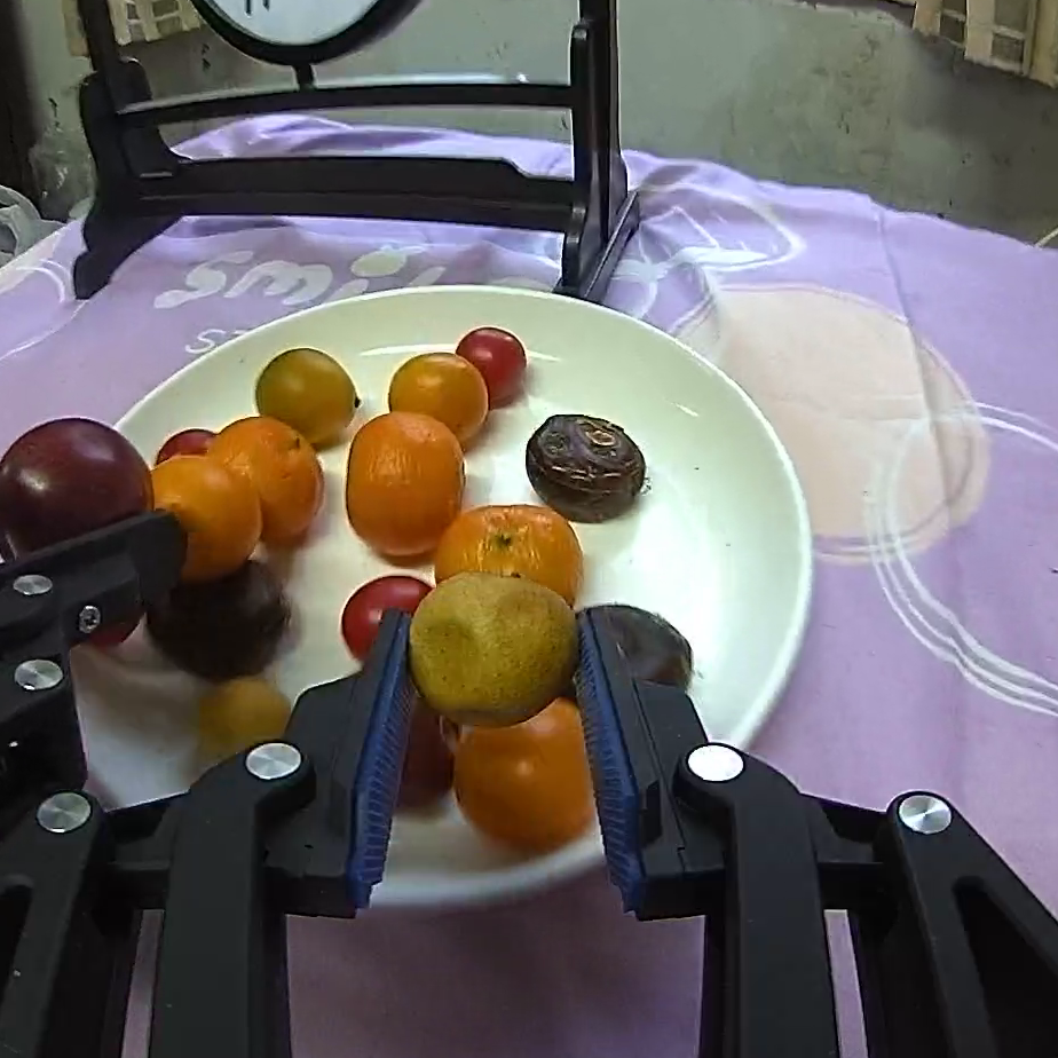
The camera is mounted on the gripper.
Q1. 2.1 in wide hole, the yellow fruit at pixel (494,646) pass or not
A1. yes

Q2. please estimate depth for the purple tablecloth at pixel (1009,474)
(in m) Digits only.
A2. 0.235

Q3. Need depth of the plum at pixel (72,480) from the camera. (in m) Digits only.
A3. 0.125

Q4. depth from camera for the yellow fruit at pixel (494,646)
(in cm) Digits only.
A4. 10.5

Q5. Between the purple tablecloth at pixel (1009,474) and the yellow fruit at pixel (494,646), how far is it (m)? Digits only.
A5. 0.250

